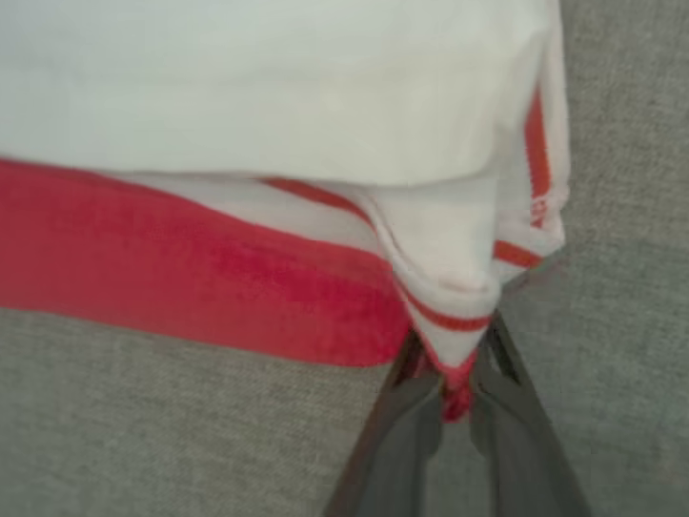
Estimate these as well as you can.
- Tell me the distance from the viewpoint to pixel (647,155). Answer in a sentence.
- The depth of pixel (647,155) is 80 mm.
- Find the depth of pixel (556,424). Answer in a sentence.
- Seen from the camera, pixel (556,424) lies at a depth of 86 mm.
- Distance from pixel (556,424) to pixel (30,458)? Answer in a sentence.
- The segment joining pixel (30,458) and pixel (556,424) has a length of 128 mm.
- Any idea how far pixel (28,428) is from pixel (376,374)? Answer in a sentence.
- A straight line from pixel (28,428) to pixel (376,374) would be 93 mm long.
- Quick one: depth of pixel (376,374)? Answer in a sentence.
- Seen from the camera, pixel (376,374) lies at a depth of 97 mm.
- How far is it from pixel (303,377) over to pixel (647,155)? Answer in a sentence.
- From pixel (303,377) to pixel (647,155) it is 81 mm.
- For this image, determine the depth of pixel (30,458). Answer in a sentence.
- Looking through the camera, pixel (30,458) is about 130 mm away.
